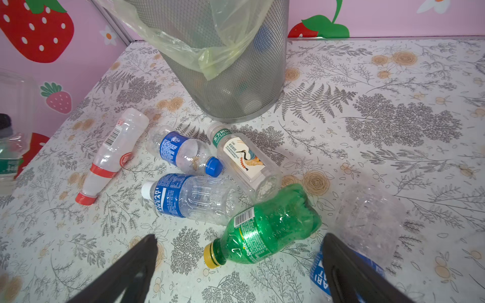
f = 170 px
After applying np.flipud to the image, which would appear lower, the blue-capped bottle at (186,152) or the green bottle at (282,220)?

the blue-capped bottle

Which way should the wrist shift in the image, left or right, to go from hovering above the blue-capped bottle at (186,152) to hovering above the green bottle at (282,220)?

right

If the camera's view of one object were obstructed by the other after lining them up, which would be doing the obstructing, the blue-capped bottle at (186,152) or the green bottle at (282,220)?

the green bottle

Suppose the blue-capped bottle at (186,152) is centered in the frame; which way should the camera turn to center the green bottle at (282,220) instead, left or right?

right

